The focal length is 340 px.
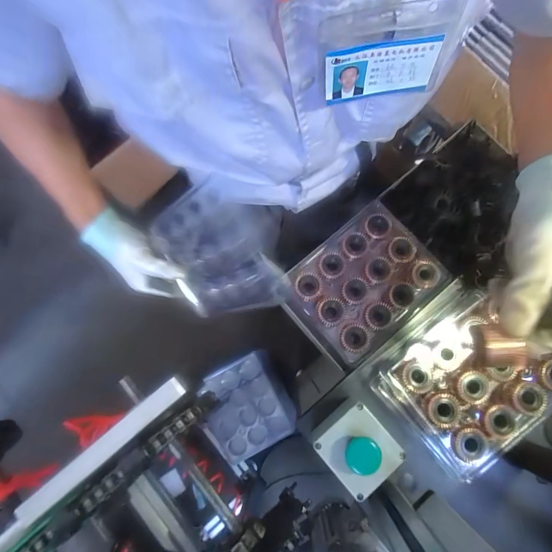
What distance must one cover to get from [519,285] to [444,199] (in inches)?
11.02

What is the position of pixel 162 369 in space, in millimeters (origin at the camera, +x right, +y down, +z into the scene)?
(-498, 415, 1515)

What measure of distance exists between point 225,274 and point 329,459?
0.852 ft

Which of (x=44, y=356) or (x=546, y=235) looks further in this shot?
(x=44, y=356)

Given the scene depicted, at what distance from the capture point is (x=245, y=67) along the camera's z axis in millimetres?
267

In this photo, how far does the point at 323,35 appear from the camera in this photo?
0.25 metres

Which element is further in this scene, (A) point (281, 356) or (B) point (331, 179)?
(A) point (281, 356)

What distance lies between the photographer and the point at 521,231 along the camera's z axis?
0.27m

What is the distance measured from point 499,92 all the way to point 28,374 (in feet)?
5.49

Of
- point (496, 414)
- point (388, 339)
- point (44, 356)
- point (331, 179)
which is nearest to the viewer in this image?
point (496, 414)

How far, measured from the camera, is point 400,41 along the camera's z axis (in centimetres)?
25.9

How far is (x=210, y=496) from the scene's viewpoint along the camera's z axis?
0.44 meters

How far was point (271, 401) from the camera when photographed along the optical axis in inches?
29.27

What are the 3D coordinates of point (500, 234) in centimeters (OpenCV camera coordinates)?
(30.3, -5.6, 45.1)

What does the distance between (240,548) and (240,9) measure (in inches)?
21.04

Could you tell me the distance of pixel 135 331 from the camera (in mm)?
1524

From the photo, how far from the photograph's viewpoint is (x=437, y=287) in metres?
0.47

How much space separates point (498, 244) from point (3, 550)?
2.354 feet

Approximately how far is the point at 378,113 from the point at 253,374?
0.58m

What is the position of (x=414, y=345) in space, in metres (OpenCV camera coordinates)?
(0.184, 0.093, 0.439)

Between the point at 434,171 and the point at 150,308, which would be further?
the point at 150,308

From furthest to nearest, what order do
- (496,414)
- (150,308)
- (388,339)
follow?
(150,308)
(388,339)
(496,414)

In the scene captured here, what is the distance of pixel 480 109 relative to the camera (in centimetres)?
55.0
